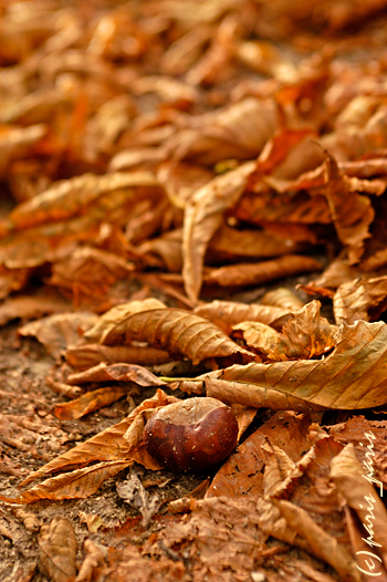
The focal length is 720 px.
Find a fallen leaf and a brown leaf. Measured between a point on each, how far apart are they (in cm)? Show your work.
Fallen leaf: pixel (179, 334), depth ≈ 28.9 cm
Brown leaf: pixel (76, 197), depth ≈ 39.5 cm
Difference across the image ≈ 9.0 cm
Depth difference = 39.5 - 28.9 = 10.6 cm
Straight-line distance = √(difference across the image² + depth difference²) = √(9.0² + 10.6²) = 13.9 cm
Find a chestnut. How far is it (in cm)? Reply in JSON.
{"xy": [191, 435], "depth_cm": 25.0}
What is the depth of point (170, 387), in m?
0.28
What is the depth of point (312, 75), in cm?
42.8
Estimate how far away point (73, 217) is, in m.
0.40
